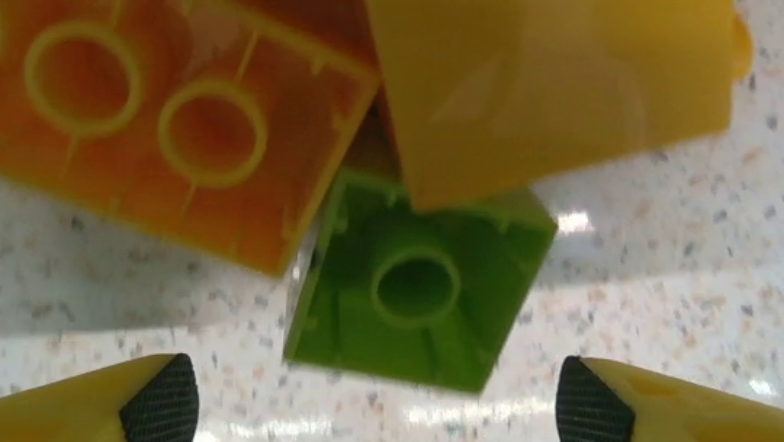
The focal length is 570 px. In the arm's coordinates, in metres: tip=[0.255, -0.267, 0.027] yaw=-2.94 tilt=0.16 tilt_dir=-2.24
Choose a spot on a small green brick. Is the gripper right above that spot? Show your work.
Small green brick: at (420, 295)
Going straight down, the gripper lands at: (366, 325)
Error right in the image ≈ 0.007 m
Error up in the image ≈ 0.019 m
Image right, in the arm's axes = (cos(yaw), sin(yaw)) = (cos(-2.94), sin(-2.94)) = (-0.980, -0.200)
Image up, in the arm's axes = (-sin(yaw), cos(yaw)) = (0.200, -0.980)
Move = error right × image right + error up × image up = 0.007 × (-0.980, -0.200) + 0.019 × (0.200, -0.980) = (-0.003, -0.020) m
New position = tip + move = (0.255, -0.267) + (-0.003, -0.020) = (0.252, -0.287) m
Length of the move = √((-0.003)² + (-0.020)²) = 0.02022 m
Lined up (within 0.02 m)? 0.02022 ≥ 0.02, so no
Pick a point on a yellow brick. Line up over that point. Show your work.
Yellow brick: at (558, 21)
Going straight down, the gripper lands at: (366, 325)
Error right in the image ≈ 0.017 m
Error up in the image ≈ 0.060 m
Image right, in the arm's axes = (cos(yaw), sin(yaw)) = (cos(-2.94), sin(-2.94)) = (-0.980, -0.200)
Image up, in the arm's axes = (-sin(yaw), cos(yaw)) = (0.200, -0.980)
Move = error right × image right + error up × image up = 0.017 × (-0.980, -0.200) + 0.060 × (0.200, -0.980) = (-0.005, -0.062) m
New position = tip + move = (0.255, -0.267) + (-0.005, -0.062) = (0.250, -0.329) m
Length of the move = √((-0.005)² + (-0.062)²) = 0.062 m
Lined up to begin with (within 0.02 m)? 0.062 ≥ 0.02, so no
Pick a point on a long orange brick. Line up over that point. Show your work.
Long orange brick: at (124, 108)
Going straight down, the gripper lands at: (366, 325)
Error right in the image ≈ -0.031 m
Error up in the image ≈ 0.049 m
Image right, in the arm's axes = (cos(yaw), sin(yaw)) = (cos(-2.94), sin(-2.94)) = (-0.980, -0.200)
Image up, in the arm's axes = (-sin(yaw), cos(yaw)) = (0.200, -0.980)
Move = error right × image right + error up × image up = -0.031 × (-0.980, -0.200) + 0.049 × (0.200, -0.980) = (0.040, -0.042) m
New position = tip + move = (0.255, -0.267) + (0.040, -0.042) = (0.295, -0.309) m
Length of the move = √(0.040² + (-0.042)²) = 0.058 m
Lined up to begin with (within 0.02 m)? 0.058 ≥ 0.02, so no
